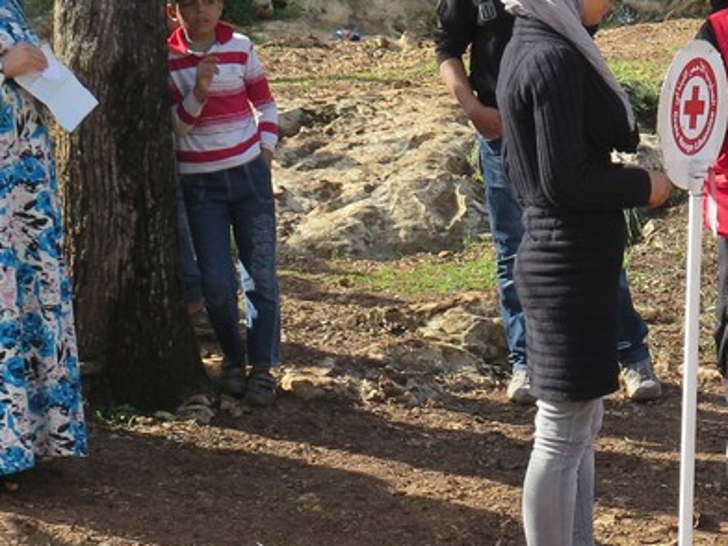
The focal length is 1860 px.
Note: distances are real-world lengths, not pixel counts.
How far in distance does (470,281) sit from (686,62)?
174 inches

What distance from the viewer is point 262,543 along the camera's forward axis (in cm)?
572

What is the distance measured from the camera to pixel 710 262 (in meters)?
9.09

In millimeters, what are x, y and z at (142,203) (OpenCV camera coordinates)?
(-793, -249, 6636)

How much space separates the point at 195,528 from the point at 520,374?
188 centimetres

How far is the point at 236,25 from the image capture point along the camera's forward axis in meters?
14.3

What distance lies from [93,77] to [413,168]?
12.2 feet

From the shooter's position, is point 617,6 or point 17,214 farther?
point 617,6

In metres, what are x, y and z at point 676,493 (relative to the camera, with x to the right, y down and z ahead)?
(1.04, 0.73, 6.22)

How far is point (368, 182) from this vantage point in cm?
1000

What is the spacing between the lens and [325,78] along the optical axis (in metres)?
12.2

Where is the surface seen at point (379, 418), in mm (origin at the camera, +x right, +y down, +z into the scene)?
(60, 554, 7087)

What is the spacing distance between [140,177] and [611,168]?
2.48 meters

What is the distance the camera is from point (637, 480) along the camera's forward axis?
6424 millimetres

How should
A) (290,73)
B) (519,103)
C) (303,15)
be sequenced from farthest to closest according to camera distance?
(303,15) > (290,73) > (519,103)

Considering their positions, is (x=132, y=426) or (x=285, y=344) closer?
(x=132, y=426)

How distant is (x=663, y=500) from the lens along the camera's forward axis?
244 inches

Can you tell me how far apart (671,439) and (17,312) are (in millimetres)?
2515

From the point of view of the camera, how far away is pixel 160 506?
5964 mm

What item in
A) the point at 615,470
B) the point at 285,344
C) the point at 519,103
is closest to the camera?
the point at 519,103

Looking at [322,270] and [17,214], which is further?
[322,270]

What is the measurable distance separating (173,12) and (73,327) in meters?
1.74

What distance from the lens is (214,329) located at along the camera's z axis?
7.23 m
